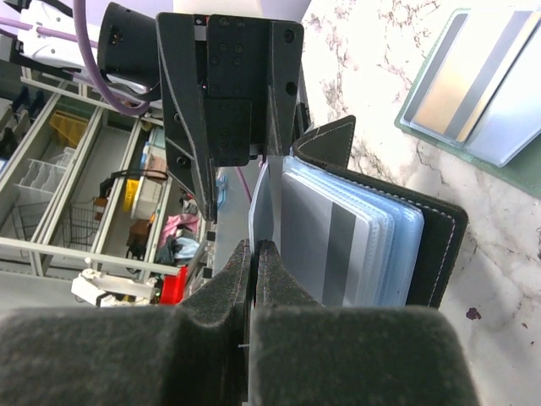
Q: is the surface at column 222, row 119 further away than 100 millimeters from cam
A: yep
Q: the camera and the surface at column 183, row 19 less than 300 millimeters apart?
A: yep
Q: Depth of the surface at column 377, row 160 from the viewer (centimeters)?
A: 33.5 centimeters
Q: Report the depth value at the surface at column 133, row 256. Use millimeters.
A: 2348 millimeters
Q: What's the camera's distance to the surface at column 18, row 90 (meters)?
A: 2.620 meters
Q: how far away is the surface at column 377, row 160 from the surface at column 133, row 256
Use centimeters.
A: 233.1 centimeters
